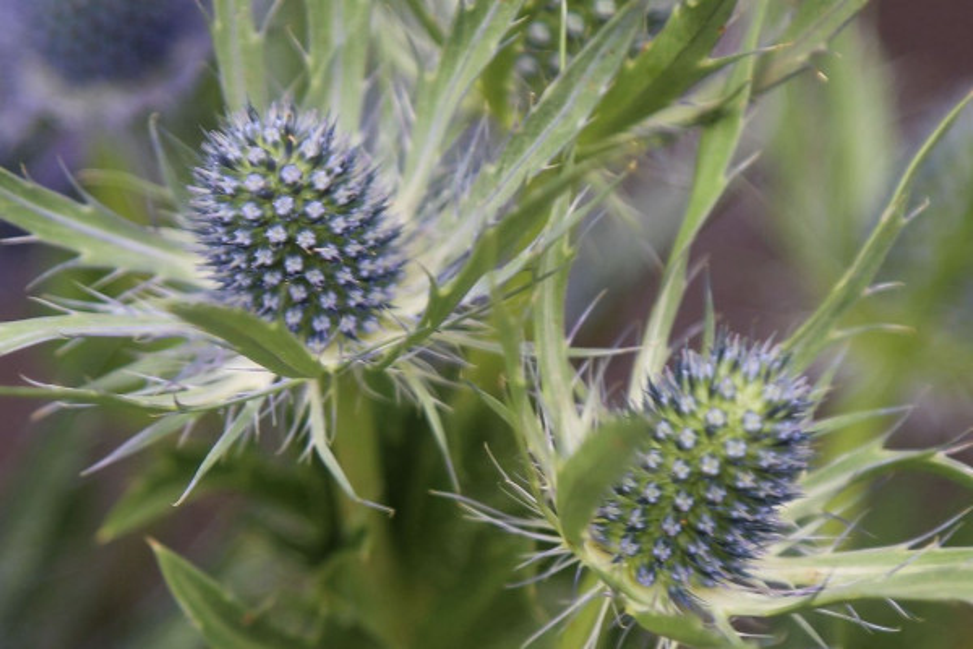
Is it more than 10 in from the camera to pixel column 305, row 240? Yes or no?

No

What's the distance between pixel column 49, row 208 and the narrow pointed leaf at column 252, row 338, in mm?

43 mm

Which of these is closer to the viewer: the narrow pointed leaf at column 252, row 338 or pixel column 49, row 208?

The narrow pointed leaf at column 252, row 338

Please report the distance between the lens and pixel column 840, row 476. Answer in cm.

17.8 cm

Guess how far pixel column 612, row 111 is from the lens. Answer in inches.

6.8 in

